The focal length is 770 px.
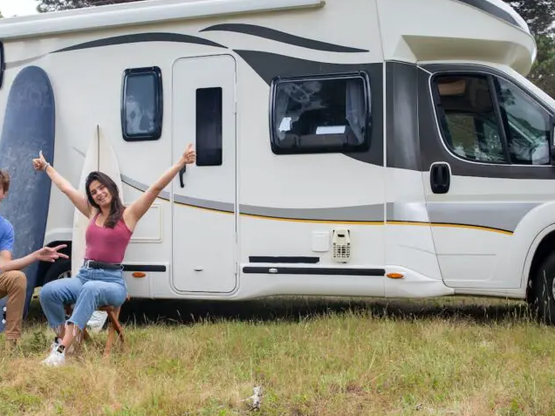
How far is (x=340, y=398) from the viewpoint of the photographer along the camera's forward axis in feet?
14.0

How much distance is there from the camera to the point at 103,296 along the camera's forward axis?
17.4ft

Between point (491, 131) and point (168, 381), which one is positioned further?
point (491, 131)

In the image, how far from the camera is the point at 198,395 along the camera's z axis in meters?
4.22

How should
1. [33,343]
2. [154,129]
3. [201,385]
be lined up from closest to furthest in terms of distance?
[201,385] < [33,343] < [154,129]

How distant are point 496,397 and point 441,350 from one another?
1.09 m

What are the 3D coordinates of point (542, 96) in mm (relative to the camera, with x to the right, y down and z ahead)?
(2095, -884, 6281)

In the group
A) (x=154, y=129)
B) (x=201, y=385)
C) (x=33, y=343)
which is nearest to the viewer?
(x=201, y=385)

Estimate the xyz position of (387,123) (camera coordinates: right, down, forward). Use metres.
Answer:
(0.88, -0.68, 6.27)

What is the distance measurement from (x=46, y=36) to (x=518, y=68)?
4267 millimetres

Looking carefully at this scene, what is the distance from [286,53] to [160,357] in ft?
9.13

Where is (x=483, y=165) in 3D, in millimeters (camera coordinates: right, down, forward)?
(1625, -337, 6234)

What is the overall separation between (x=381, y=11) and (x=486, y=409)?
11.6 feet

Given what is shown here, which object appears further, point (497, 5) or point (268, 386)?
point (497, 5)

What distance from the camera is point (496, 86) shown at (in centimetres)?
632

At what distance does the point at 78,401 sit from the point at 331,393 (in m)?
1.42

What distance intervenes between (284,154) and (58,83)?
7.43 feet

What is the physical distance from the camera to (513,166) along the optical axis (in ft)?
20.3

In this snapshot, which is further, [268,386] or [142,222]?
[142,222]

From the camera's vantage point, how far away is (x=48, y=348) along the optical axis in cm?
559

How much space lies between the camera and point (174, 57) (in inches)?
264

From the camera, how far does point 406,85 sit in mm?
6348

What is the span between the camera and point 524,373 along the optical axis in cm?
466
